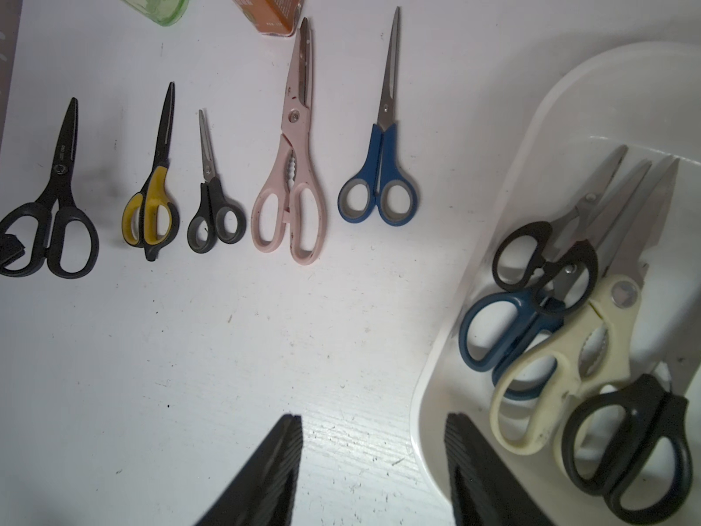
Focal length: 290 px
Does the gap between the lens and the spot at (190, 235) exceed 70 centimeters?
no
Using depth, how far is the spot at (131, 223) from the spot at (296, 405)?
roughly 25.8 centimeters
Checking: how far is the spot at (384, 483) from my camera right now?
Approximately 22.8 centimeters.
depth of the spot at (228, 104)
It's 30.7 centimeters away.
